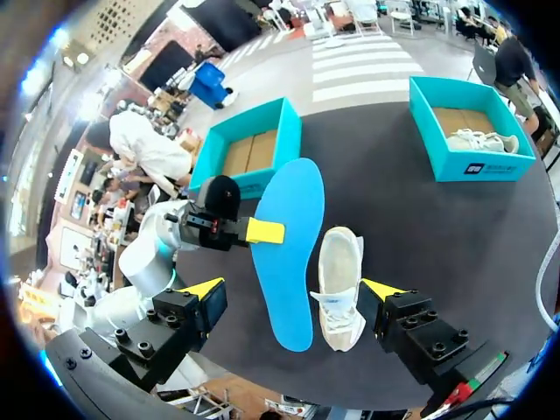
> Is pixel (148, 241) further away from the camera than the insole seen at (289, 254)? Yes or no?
yes
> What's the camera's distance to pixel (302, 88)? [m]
The camera is 1.926 m from pixel (302, 88).
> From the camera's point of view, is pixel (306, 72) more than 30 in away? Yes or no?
yes
